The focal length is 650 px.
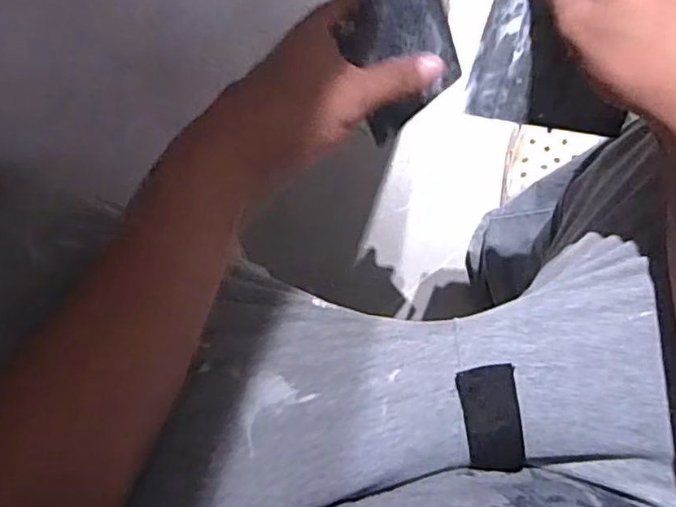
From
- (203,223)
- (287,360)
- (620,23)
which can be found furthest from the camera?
(287,360)

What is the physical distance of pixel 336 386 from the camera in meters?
0.387

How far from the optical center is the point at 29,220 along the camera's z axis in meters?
0.381

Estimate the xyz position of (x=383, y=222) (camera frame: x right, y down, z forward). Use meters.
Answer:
(0.060, -0.041, 0.830)

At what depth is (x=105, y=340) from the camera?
1.132 ft

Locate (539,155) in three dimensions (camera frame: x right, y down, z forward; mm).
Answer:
(246, -119, 764)

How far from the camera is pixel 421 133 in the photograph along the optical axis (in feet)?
2.709

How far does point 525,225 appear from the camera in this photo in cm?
68.6

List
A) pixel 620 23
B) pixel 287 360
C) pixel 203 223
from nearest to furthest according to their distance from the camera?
pixel 620 23, pixel 203 223, pixel 287 360

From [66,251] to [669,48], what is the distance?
0.329 m

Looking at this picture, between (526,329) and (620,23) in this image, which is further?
(526,329)

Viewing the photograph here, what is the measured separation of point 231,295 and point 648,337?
24.7cm

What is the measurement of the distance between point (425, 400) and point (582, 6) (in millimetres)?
229

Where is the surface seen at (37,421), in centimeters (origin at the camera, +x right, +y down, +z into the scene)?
(-13.9, 7.8, 32.9)

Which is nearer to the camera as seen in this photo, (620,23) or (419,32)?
(620,23)

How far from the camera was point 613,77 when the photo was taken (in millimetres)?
301

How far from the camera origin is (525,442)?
380 millimetres

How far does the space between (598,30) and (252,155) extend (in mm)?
187

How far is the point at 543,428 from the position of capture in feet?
1.236

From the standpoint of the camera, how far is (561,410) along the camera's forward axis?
373mm

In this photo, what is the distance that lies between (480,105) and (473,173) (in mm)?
432

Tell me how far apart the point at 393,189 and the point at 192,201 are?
508mm

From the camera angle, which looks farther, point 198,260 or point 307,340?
point 307,340
